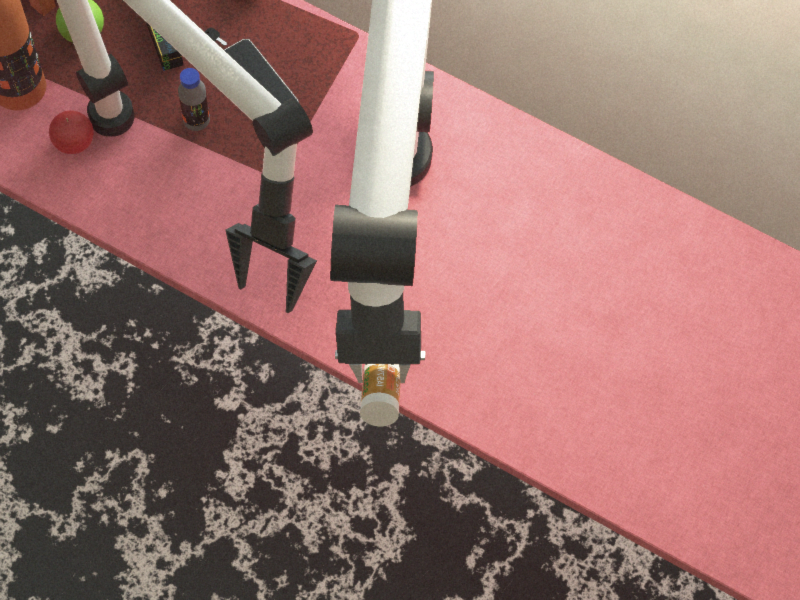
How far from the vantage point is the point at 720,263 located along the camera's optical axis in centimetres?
236.4

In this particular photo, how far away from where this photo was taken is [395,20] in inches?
71.34

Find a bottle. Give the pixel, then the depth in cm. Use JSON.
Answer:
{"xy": [380, 394], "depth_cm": 195.0}

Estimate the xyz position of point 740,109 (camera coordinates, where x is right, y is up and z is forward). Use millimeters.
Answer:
(607, 340, 2669)

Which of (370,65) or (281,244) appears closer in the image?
(370,65)

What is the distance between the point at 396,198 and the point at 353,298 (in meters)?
0.143

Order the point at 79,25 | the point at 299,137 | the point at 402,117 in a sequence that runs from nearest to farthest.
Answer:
the point at 402,117 → the point at 299,137 → the point at 79,25

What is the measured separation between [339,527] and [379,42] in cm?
136.4

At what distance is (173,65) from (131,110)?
120mm

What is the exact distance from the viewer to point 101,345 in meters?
3.083

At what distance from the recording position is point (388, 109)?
180.1 cm

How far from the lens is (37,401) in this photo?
3.027 m

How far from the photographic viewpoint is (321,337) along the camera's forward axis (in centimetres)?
228.3

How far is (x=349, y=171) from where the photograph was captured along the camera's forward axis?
94.67 inches

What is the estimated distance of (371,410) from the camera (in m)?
1.956

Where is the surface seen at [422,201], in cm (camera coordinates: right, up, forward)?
(3.6, 15.7, 238.8)

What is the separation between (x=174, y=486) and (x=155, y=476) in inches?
1.72

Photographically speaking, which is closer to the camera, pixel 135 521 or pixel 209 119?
pixel 209 119
